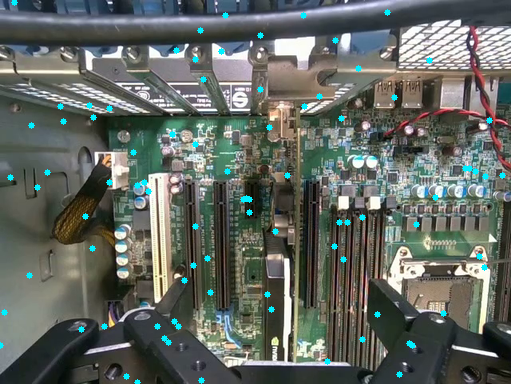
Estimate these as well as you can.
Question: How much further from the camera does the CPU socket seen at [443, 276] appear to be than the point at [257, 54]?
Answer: ~12.4 cm

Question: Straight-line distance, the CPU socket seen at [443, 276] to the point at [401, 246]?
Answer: ~3.9 cm

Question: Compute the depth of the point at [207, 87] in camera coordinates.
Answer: ~13.2 cm

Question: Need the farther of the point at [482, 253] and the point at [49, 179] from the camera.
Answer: the point at [482, 253]

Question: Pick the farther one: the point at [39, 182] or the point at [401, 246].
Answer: the point at [401, 246]

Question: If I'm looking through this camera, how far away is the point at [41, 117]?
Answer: ~15.3 cm

